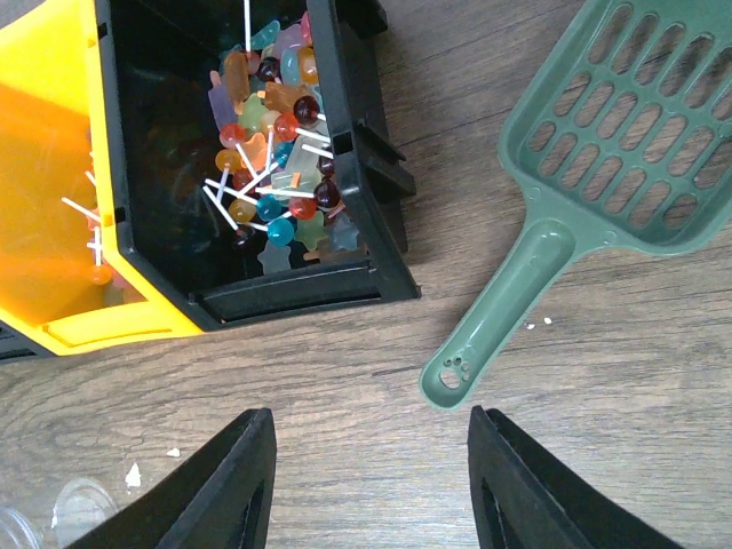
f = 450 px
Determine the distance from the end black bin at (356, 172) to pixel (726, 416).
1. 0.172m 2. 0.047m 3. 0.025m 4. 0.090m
1
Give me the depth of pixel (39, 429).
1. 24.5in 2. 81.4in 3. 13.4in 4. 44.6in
3
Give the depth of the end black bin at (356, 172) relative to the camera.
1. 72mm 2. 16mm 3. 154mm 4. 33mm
3
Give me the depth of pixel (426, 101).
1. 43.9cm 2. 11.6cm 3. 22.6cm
3
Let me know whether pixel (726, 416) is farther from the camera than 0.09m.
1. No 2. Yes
2
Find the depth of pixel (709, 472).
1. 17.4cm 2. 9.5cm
1
